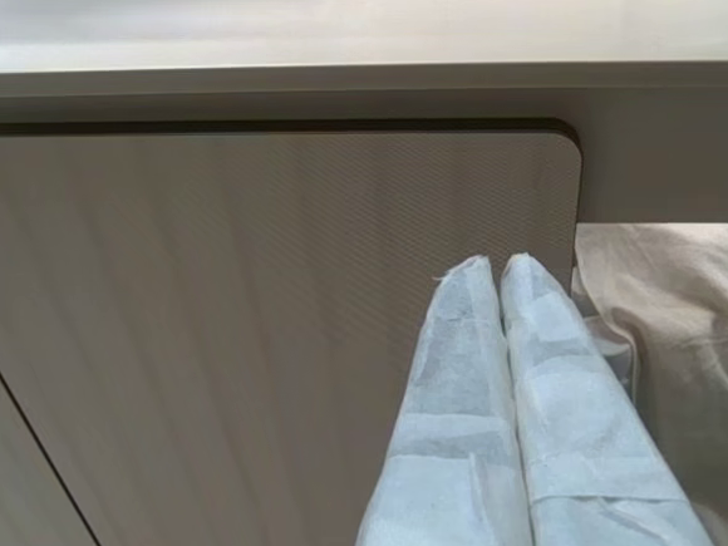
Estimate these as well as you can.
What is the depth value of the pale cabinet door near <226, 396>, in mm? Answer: ~611 millimetres
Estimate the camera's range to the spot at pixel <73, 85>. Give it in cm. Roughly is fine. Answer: ~47 centimetres
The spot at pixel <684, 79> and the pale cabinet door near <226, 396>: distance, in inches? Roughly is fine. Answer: ~15 inches
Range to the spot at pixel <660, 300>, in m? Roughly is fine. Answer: ~0.73 metres
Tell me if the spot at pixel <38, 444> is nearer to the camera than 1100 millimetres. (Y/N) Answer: Y
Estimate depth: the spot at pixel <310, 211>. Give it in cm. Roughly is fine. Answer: ~49 centimetres
